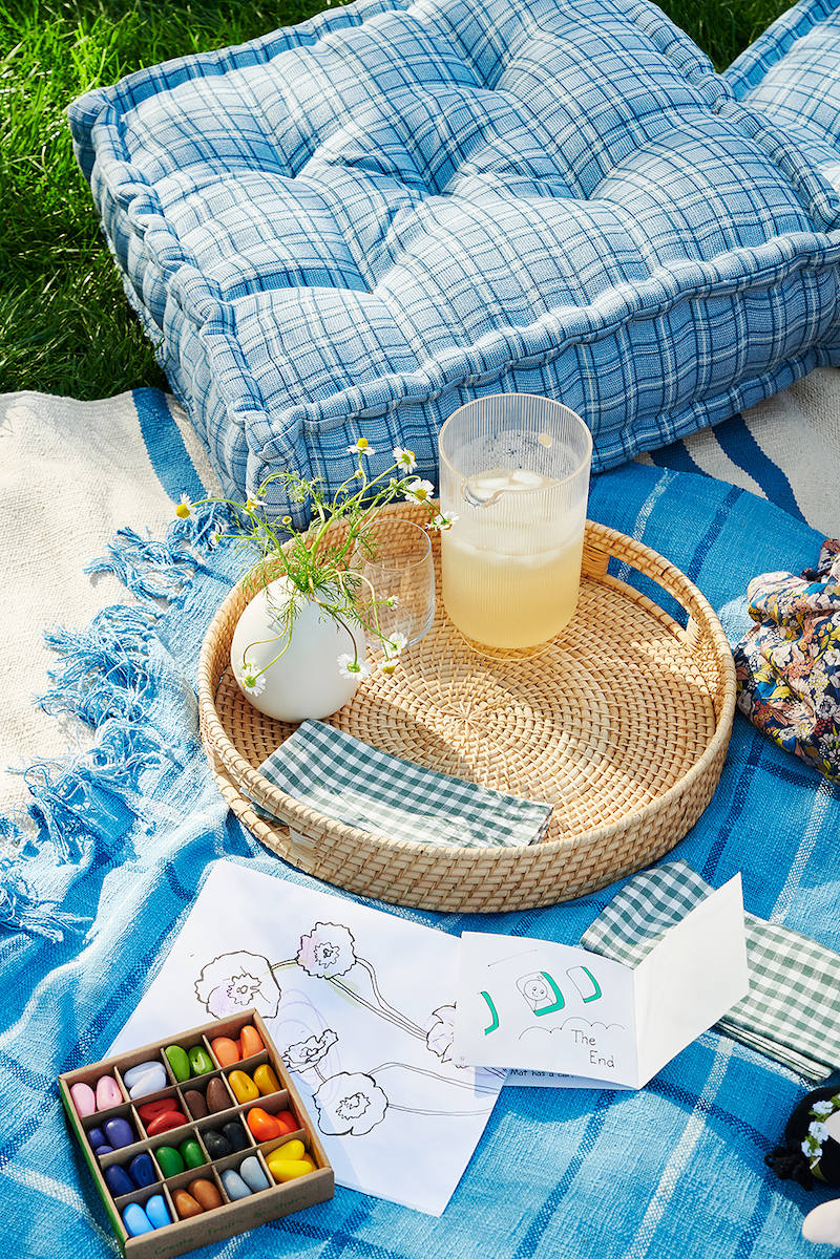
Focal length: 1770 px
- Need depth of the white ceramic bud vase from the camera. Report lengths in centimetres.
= 133
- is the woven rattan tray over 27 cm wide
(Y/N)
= Y
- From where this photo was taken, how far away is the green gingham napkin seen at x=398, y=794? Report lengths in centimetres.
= 132
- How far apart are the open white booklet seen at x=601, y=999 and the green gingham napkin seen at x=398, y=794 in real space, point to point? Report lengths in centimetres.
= 22
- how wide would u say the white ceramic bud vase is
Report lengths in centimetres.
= 10
